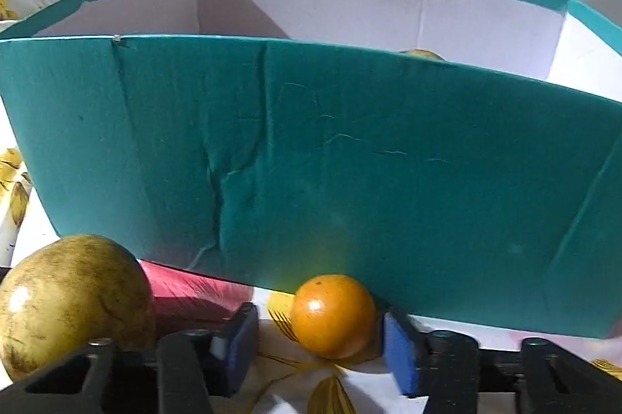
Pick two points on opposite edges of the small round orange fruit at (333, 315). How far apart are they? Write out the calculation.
Real size ≈ 3.0 cm
Endpoints: (333, 274), (333, 359)
Size in the image = 359 − 274 = 85 px
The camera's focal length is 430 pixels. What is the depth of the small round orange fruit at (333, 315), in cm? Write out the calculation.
Depth = focal length × real size / size in the image = 430 × 3.0 / 85 = 15.2 cm
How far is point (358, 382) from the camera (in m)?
0.147
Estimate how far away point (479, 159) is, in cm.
11.4
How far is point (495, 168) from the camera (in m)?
0.115
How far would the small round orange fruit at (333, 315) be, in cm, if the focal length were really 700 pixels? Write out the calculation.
Depth = focal length × real size / size in the image = 700 × 3.0 / 85 = 24.7 cm
